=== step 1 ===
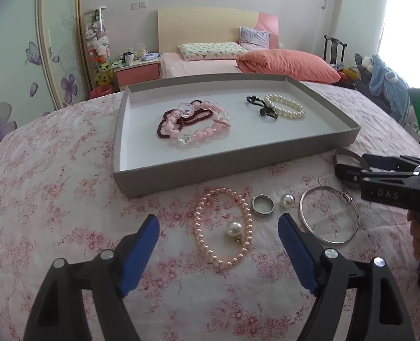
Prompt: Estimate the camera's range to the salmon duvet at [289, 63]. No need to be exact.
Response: 1008 millimetres

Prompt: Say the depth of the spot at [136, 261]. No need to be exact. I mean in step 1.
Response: 77 millimetres

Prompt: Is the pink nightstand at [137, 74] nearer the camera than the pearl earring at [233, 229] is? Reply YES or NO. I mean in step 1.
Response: NO

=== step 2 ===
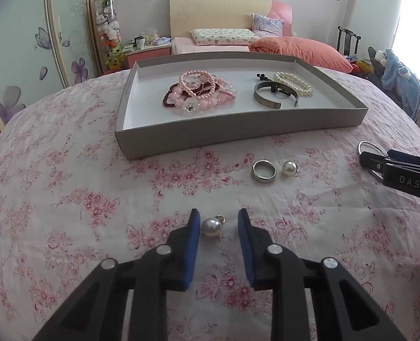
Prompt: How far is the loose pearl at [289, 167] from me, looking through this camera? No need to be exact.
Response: 151 millimetres

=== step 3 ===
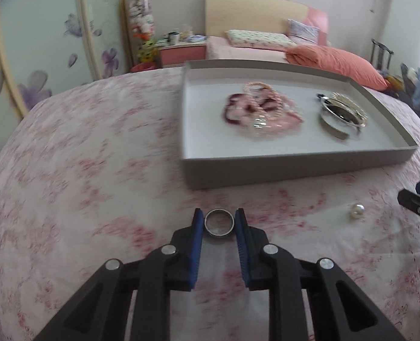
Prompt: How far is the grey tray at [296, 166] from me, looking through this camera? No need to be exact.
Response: 132 millimetres

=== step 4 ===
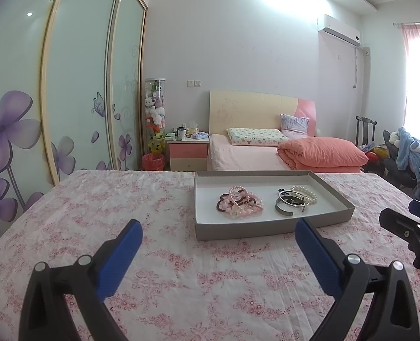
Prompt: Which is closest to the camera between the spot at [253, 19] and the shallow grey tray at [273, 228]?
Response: the shallow grey tray at [273, 228]

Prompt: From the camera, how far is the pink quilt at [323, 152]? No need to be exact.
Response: 1197 millimetres

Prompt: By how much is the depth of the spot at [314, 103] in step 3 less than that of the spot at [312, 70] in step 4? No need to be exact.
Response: 1853 millimetres

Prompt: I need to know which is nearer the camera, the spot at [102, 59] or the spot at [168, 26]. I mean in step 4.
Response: the spot at [102, 59]

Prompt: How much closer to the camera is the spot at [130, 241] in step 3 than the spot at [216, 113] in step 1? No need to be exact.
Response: 147 millimetres

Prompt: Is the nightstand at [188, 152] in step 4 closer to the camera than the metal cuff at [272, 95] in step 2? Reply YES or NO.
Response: NO

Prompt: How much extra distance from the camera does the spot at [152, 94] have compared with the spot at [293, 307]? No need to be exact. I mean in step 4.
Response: 1801 millimetres

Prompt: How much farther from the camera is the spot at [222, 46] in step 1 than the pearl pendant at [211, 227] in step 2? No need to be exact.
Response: 1515 millimetres

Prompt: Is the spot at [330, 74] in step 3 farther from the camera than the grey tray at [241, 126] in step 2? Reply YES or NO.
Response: YES

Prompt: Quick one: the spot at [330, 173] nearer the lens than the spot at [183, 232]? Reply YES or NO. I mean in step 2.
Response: NO

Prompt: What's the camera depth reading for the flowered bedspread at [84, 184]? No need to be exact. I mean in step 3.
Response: 149 millimetres

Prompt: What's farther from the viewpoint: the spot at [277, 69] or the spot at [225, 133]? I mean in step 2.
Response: the spot at [277, 69]

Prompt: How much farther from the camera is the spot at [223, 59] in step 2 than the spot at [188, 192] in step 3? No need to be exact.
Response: 153 millimetres

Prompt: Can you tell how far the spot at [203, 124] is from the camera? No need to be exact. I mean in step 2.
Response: 153 millimetres

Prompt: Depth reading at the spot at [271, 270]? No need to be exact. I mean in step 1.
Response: 120 millimetres

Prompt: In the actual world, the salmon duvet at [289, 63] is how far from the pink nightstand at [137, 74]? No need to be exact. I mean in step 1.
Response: 1404 millimetres

